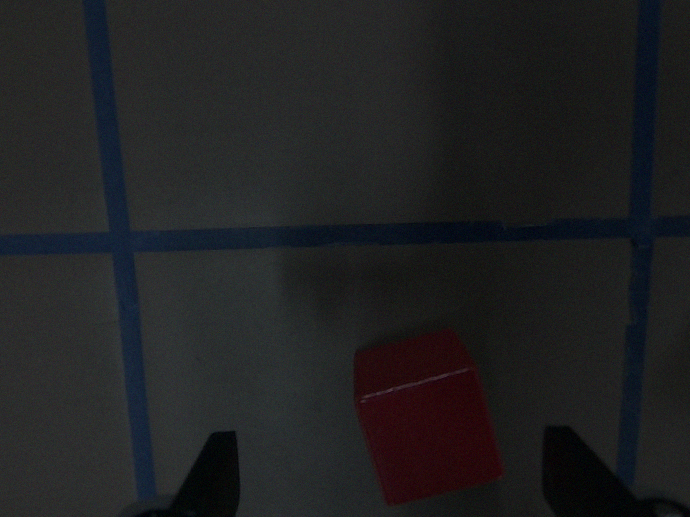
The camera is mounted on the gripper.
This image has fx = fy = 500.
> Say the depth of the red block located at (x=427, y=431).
19.2 centimeters
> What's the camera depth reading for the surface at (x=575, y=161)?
21.9 centimeters
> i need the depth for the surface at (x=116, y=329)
23.6 centimeters
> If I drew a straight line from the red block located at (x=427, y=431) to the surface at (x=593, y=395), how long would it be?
9.8 centimeters
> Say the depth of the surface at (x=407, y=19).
21.1 centimeters
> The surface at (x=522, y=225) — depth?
22.4 centimeters
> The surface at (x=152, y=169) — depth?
22.3 centimeters
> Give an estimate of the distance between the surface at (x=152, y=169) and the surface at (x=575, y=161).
18.7 centimeters
